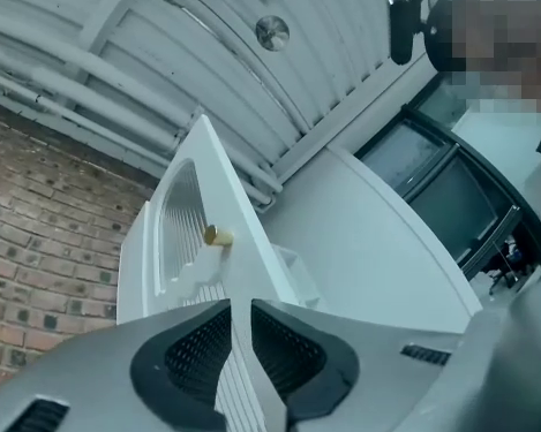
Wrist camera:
Question: Depth of the spot at <215, 69> from the viewer in meters? Digits only.
Answer: 0.96

Question: Depth of the spot at <317, 74> from the viewer in meters? Digits only.
Answer: 1.28

Question: Depth of the spot at <238, 164> from the viewer in meters? Digits only.
Answer: 1.18

Question: Depth of the spot at <273, 181> from the viewer in meters? Digits only.
Answer: 1.46

Question: Depth of the spot at <359, 235> from the viewer in meters? Digits only.
Answer: 1.28

Question: Depth of the spot at <335, 250> from the viewer in meters? Digits only.
Answer: 1.33

